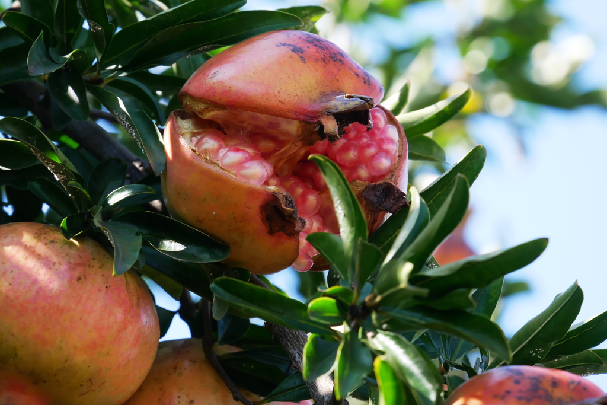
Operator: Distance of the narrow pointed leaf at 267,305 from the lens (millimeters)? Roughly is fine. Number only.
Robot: 268
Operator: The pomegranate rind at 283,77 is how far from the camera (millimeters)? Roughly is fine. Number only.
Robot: 296
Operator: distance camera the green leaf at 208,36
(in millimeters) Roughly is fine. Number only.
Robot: 341
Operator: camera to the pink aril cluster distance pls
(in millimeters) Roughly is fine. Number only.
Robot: 344
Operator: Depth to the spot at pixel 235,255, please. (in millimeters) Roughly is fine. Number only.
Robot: 305
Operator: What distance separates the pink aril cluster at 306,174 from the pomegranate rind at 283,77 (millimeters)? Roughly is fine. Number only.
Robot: 58
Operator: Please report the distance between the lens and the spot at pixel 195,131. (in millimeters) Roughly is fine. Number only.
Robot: 317
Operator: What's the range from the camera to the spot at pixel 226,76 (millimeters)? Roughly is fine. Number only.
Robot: 299
